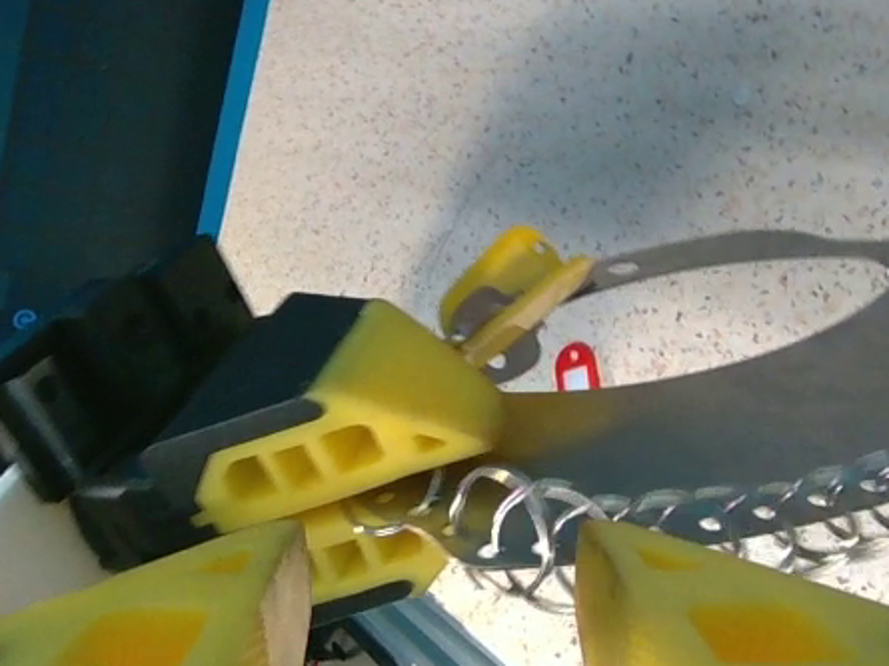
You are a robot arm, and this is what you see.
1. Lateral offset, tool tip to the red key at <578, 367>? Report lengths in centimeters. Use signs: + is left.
-6.7
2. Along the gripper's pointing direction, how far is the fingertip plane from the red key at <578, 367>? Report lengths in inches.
9.5
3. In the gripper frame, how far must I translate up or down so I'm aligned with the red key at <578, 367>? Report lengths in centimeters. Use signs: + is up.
-13.1
